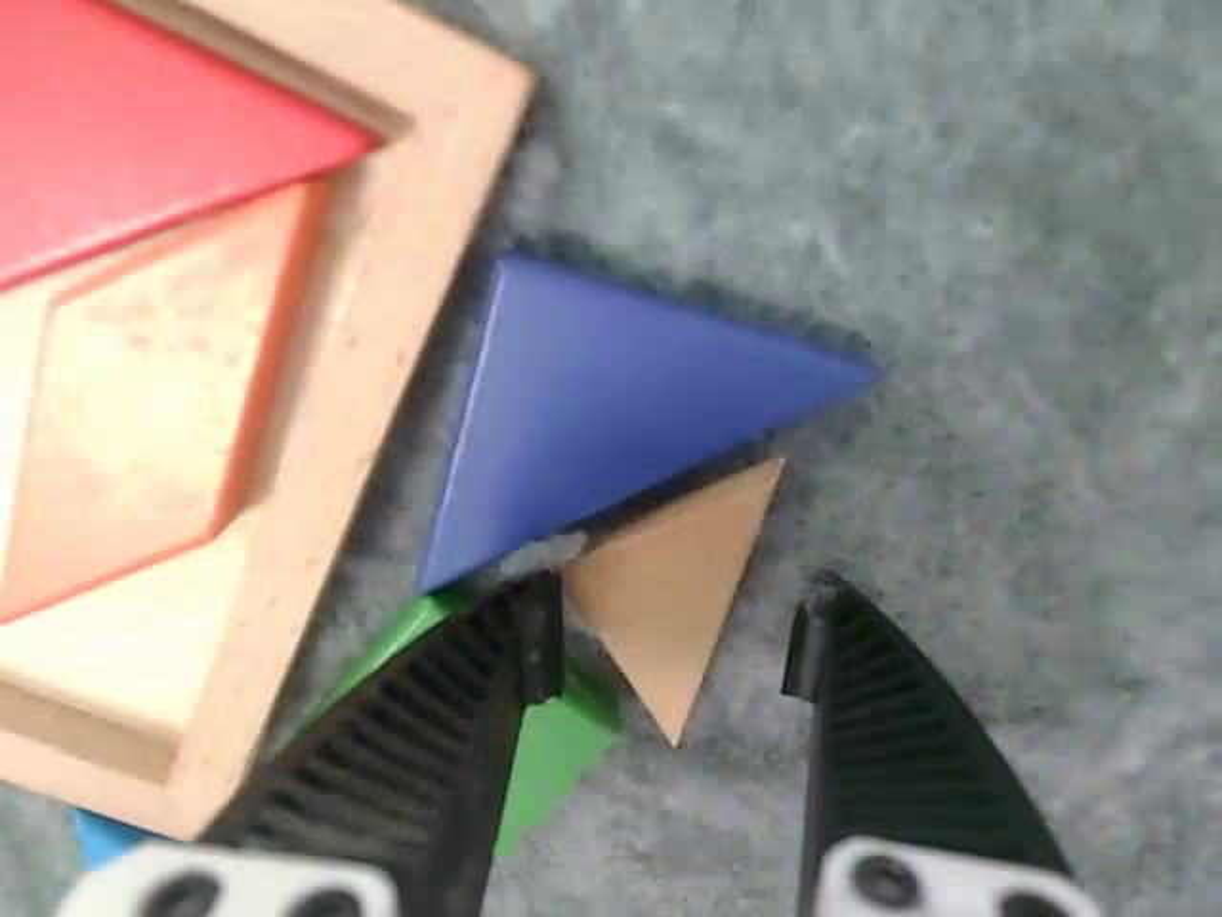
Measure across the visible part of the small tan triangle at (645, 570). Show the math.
Physical size ≈ 2.1 cm
Opposite edges: (589, 550), (732, 603)
Apparent size = √((732 − 589)² + (603 − 550)²) = 153 px
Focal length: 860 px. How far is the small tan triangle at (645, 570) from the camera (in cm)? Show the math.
Distance = focal length × physical size ÷ apparent size = 860 × 2.1 ÷ 153 = 11.8 cm
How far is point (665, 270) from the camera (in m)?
0.108
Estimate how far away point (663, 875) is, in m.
0.146
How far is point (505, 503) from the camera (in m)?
0.112
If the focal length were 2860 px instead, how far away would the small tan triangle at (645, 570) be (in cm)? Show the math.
Distance = focal length × physical size ÷ apparent size = 2860 × 2.1 ÷ 153 = 39.3 cm
